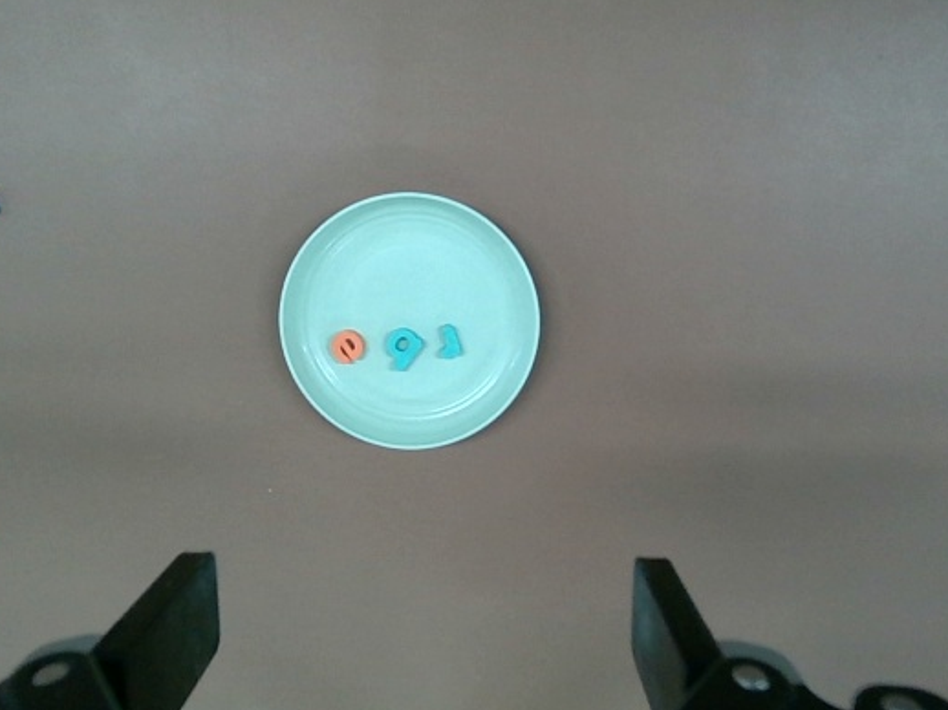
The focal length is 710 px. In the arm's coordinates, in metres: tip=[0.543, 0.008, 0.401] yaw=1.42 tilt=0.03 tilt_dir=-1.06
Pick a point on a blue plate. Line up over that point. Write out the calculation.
Blue plate: pixel (414, 275)
Spot straight below the gripper: (473, 322)
Offset right in the image ≈ -0.045 m
Offset up in the image ≈ 0.038 m
Image right, in the arm's axes = (cos(yaw), sin(yaw)) = (cos(1.42), sin(1.42)) = (0.150, 0.989)
Image up, in the arm's axes = (-sin(yaw), cos(yaw)) = (-0.989, 0.150)
Move = offset right × image right + offset up × image up = -0.045 × (0.150, 0.989) + 0.038 × (-0.989, 0.150) = (-0.044, -0.039) m
Target = tip + move = (0.543, 0.008) + (-0.044, -0.039) = (0.499, -0.031) m
Length of the move = √((-0.044)² + (-0.039)²) = 0.059 m
Lined up to begin with (within 0.02 m)? 0.059 ≥ 0.02, so no
